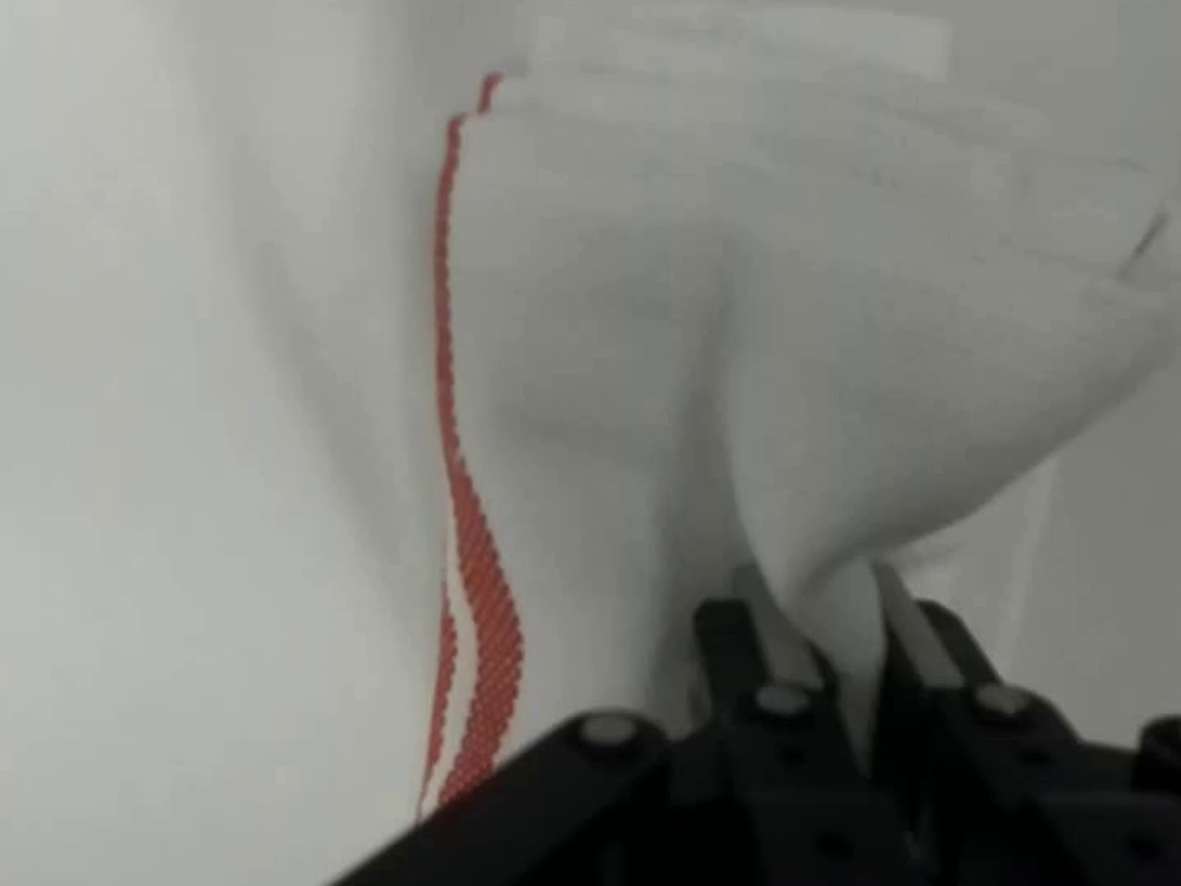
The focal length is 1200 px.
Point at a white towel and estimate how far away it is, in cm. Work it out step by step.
Position in the image: (813, 288)
Edges: (438, 401), (1094, 417)
Size in the image = √((1094 − 438)² + (417 − 401)²) = 656 px
Actual size ≈ 8.7 cm
Depth = focal length × actual size ÷ size in the image = 1200 × 8.7 ÷ 656 = 15.9 cm
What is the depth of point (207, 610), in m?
0.218
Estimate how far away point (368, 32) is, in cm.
19.1
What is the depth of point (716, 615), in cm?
16.0
